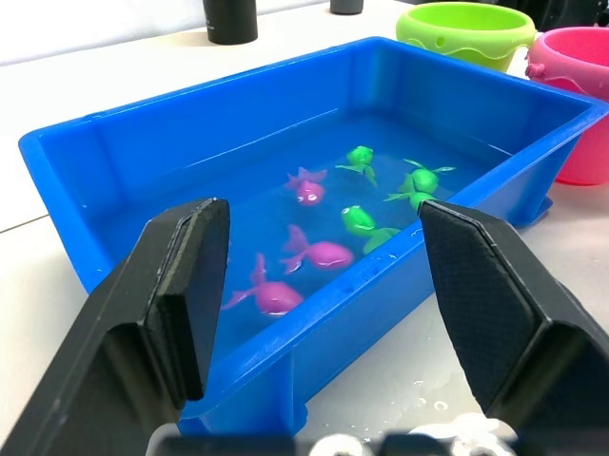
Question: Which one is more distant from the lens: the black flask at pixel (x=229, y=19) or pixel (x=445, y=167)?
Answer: The black flask at pixel (x=229, y=19) sits farther back.

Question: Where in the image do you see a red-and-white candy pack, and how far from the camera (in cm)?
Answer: I don't see any red-and-white candy pack in this image.

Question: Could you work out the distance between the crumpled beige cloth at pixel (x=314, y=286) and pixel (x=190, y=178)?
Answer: I can't answer that: there isn't a crumpled beige cloth in the photo.

